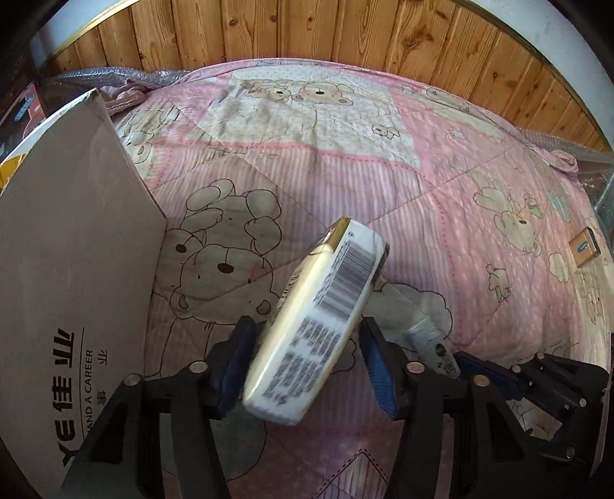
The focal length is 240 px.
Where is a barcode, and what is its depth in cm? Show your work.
Pixel: (348, 280)
Edge pixels: (332, 313), (362, 248)
Size in the image = √((362 - 332)² + (313 - 248)²) = 72 px
Actual size ≈ 3.0 cm
Depth = focal length × actual size / size in the image = 240 × 3.0 / 72 = 10.0 cm
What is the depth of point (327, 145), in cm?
20.8
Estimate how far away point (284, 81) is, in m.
0.28
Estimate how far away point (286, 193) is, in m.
0.18
